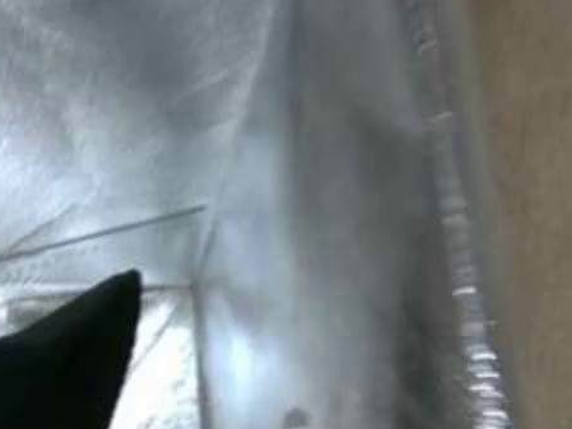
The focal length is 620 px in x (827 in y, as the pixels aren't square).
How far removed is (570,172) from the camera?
0.500 meters

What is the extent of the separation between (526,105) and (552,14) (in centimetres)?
8.6

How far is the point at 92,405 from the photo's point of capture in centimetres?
9.9

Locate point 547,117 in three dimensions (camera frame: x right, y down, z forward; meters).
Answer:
(0.222, -0.062, 0.511)

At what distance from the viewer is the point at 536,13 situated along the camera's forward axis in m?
0.543

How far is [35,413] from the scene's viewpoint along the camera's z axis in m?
0.082

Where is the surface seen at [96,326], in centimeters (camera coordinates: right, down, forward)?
(-3.0, 1.3, 10.0)

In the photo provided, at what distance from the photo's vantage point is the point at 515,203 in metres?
0.476

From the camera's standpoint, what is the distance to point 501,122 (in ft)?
1.628

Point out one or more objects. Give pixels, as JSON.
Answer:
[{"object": "foil wall", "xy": [433, 227]}]

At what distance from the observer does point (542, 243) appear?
0.471 metres

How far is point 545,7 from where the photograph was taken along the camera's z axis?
0.548 m
